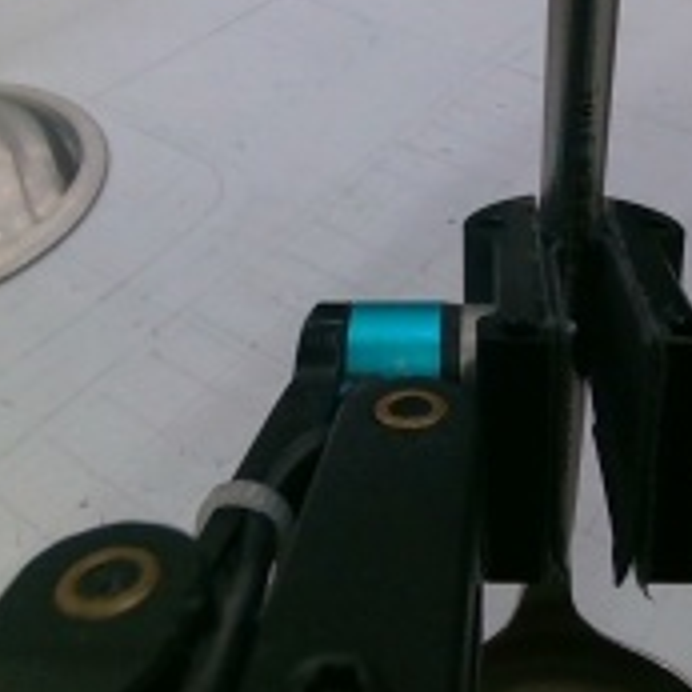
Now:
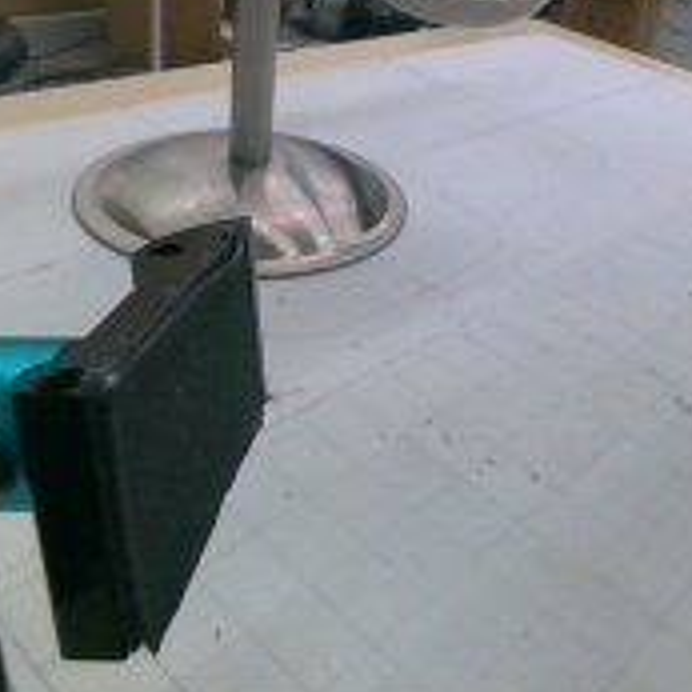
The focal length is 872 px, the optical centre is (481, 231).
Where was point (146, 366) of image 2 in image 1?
on the gripper
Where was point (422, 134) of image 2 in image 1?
[149, 41]
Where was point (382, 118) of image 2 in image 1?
[100, 27]
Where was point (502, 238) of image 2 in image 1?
[224, 185]
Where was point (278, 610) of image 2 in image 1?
out of view
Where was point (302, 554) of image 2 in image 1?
out of view
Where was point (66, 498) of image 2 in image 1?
on the gripper
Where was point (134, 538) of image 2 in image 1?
on the gripper
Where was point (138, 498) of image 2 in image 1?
on the gripper
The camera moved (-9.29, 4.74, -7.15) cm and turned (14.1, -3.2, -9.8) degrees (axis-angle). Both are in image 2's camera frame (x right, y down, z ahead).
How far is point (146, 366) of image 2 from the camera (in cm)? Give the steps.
Same point in image 1: it moves with the camera, so can't triangulate
Estimated depth ≈ 7.0 cm
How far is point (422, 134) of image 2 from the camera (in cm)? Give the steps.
Same point in image 1: (149, 41)
Lens distortion: small
Corrected for the turn = (149, 41) rotated by (-14.1, 3.2, 9.8) degrees = (230, 212)
Parallax in x = 230 - 422 = -192 px
Pixels from centre = 230 - 481 = -251 px
Depth = (focal length × move right - pixels from centre × move ahead) / parallax = (872 × (-9.29) - (-251) × (-7.15)) / (-192) = (-8100.88 - 1794.65) / (-192) = -9895.53 / (-192) = 51.5 cm
